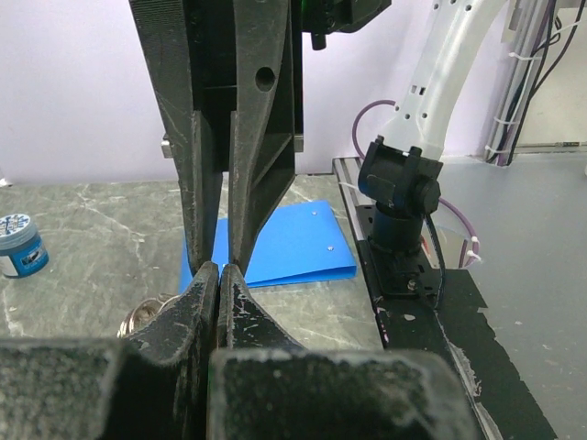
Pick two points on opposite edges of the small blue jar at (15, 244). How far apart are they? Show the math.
Real span: about 8.7 cm
Endpoints: (3, 217), (29, 274)
Span in the image = sqrt((29 - 3)^2 + (274 - 217)^2) = 63 px
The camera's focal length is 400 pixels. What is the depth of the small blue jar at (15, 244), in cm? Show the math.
Distance = focal length * real span / span in the image = 400 * 8.7 / 63 = 55.2 cm
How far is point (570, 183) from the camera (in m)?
0.651
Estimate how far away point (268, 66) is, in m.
0.156
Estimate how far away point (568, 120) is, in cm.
75.0
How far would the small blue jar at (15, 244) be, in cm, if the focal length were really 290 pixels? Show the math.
Distance = focal length * real span / span in the image = 290 * 8.7 / 63 = 40.0 cm
